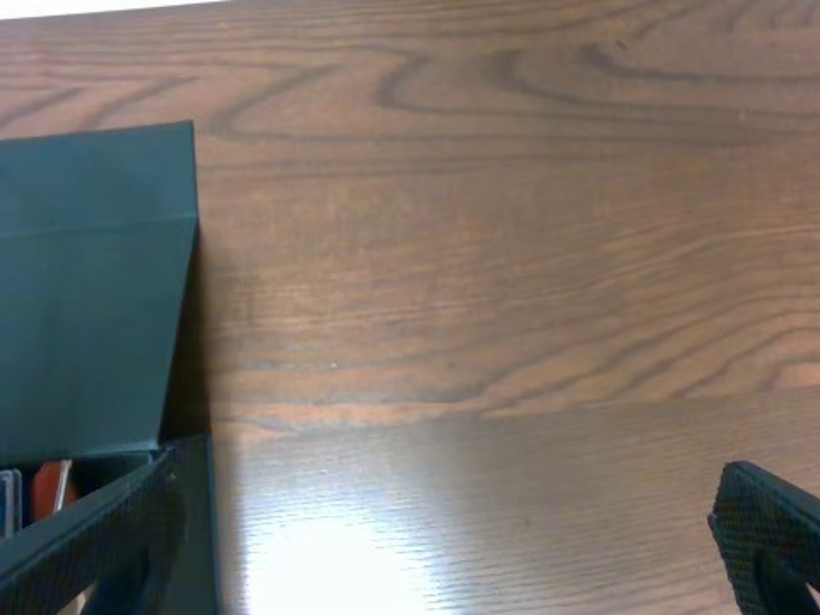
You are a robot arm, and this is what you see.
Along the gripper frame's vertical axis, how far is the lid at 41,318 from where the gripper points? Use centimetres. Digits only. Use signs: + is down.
9.8
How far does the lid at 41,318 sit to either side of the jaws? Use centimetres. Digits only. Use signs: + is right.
-28.6
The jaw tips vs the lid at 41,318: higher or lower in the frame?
lower
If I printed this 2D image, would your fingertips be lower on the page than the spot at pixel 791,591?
no
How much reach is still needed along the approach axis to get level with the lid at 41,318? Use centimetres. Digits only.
27.5
